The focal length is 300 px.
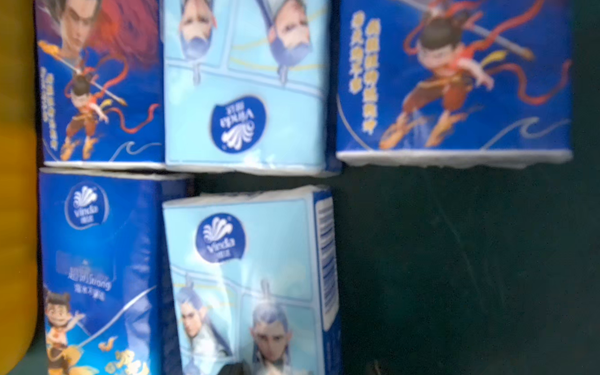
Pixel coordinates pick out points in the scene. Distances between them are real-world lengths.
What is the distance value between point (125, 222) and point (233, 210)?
0.04m

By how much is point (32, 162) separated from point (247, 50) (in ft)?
0.42

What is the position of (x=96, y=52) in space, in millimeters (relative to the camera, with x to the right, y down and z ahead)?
(-67, -41, 101)

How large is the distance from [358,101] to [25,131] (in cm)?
15.3

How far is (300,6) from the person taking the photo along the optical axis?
8.3 cm

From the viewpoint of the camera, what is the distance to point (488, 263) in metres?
0.09

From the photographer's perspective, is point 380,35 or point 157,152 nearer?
point 380,35

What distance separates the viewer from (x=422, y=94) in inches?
2.83

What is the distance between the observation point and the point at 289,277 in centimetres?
8.2

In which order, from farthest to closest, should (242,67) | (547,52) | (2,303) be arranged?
(2,303), (242,67), (547,52)

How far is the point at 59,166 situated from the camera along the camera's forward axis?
108mm

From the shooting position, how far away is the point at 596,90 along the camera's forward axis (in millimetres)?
87

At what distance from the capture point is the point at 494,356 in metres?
0.09

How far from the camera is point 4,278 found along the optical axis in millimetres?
130

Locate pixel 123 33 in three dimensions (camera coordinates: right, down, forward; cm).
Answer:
(-5.6, -4.5, 9.9)

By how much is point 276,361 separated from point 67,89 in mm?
108

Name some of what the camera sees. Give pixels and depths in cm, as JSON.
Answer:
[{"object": "light-blue packet", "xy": [277, 303], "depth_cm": 8.3}]

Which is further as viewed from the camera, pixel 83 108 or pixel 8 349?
pixel 8 349
